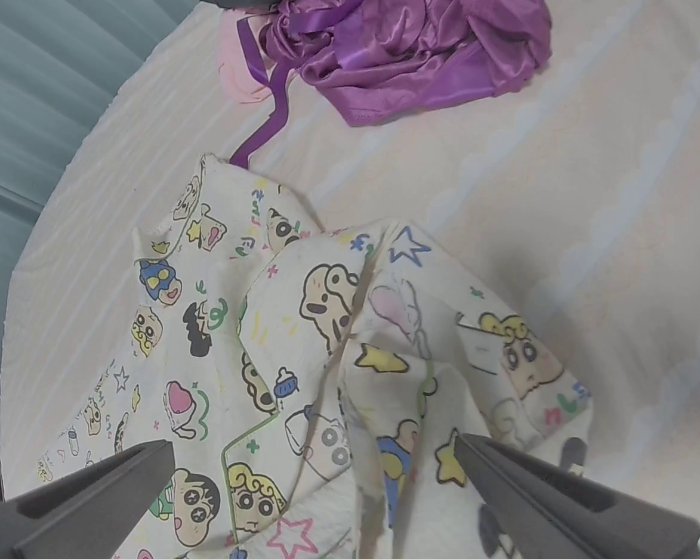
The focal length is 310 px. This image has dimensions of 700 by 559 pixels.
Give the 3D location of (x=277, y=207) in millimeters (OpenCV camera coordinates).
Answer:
(-48, -49, 201)

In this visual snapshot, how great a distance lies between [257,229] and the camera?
21.6 cm

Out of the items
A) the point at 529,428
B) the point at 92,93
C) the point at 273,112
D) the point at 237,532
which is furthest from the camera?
the point at 92,93

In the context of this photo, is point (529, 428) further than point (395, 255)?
No

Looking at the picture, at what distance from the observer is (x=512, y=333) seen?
13.6 centimetres

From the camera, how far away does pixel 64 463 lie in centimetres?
26.0

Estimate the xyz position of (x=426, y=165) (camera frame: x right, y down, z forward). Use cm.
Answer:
(5.0, -7.2, 19.2)

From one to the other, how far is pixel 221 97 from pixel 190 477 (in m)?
0.425

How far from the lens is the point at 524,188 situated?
163 mm

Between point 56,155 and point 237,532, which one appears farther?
point 56,155

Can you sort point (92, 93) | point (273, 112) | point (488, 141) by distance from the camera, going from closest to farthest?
point (488, 141) < point (273, 112) < point (92, 93)

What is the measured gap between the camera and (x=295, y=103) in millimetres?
269

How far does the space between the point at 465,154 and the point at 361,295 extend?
0.364 ft

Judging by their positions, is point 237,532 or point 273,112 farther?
point 273,112

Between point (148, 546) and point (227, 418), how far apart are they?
167mm

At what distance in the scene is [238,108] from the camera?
31.7 centimetres

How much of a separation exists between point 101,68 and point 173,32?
0.467 metres

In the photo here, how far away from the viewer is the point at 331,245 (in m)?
0.169

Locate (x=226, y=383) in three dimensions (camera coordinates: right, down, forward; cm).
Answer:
(-7.5, 6.5, 17.5)

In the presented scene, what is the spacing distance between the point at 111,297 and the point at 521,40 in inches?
18.54

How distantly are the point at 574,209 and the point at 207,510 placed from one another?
0.953ft

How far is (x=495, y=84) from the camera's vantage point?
0.590 ft

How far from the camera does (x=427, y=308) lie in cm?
13.5
